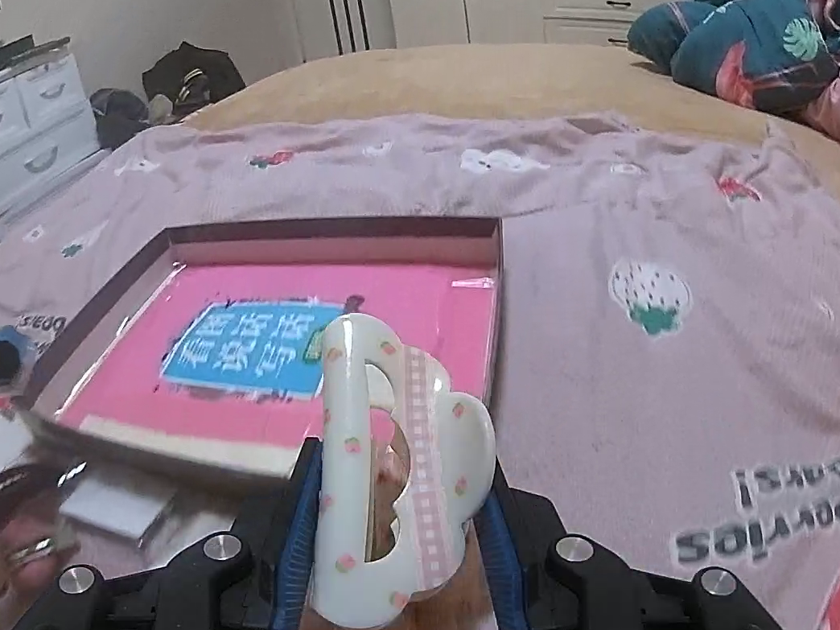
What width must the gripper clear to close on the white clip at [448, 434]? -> 4 centimeters
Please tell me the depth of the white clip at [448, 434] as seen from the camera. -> 12 centimeters
